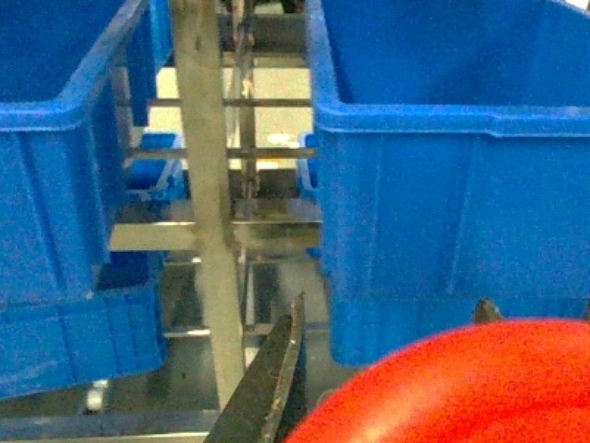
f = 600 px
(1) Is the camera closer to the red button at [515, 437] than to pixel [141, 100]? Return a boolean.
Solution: True
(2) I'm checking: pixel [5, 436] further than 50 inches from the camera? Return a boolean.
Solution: False
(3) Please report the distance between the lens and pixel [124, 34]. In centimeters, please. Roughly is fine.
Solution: Roughly 57 centimeters.
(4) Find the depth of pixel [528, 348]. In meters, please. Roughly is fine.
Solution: Roughly 0.07 meters.
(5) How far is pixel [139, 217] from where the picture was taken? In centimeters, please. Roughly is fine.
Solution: Roughly 62 centimeters.
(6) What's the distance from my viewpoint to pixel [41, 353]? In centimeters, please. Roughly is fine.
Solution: Roughly 91 centimeters.
